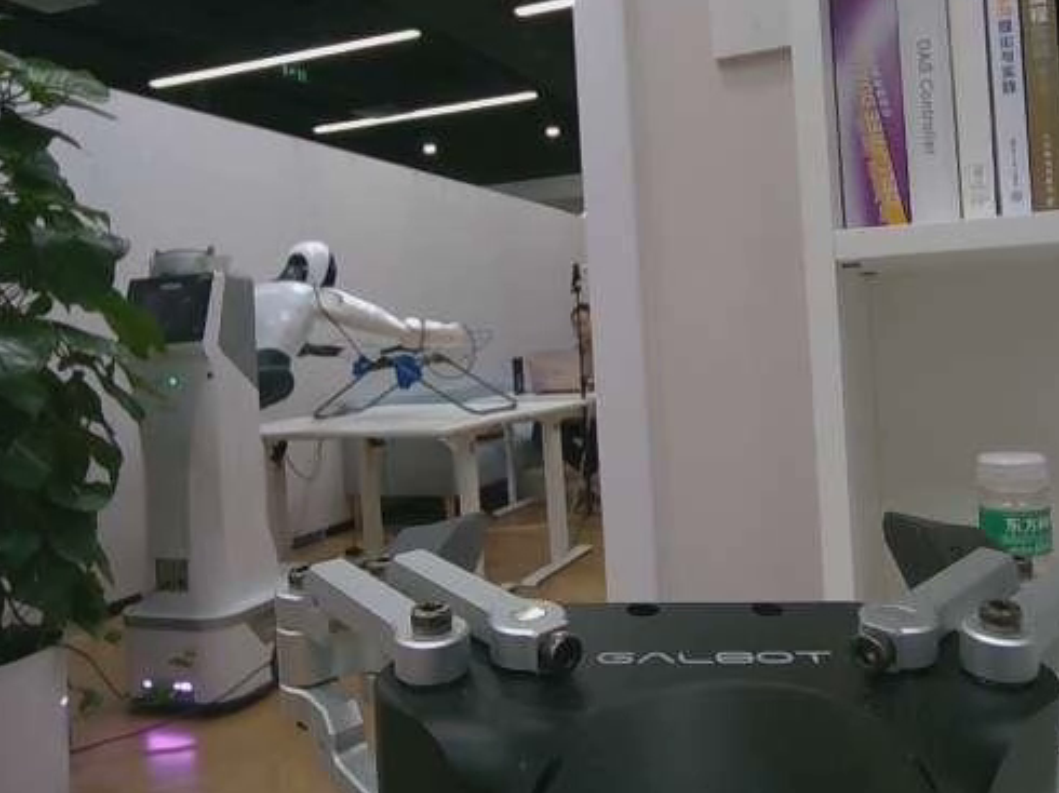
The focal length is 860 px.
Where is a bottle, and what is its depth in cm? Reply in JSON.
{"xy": [1012, 478], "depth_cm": 49.4}
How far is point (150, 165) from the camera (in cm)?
373.1
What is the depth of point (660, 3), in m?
0.797
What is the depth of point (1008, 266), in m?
0.690
